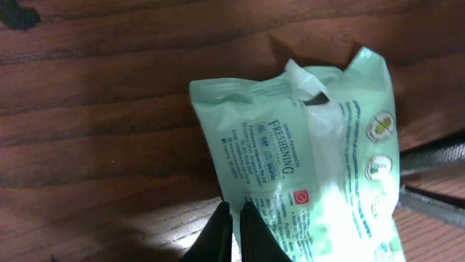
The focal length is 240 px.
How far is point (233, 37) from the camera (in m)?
0.099
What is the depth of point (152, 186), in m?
0.100
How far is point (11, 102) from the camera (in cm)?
8.5
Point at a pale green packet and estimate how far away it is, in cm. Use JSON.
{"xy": [306, 157], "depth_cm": 8.8}
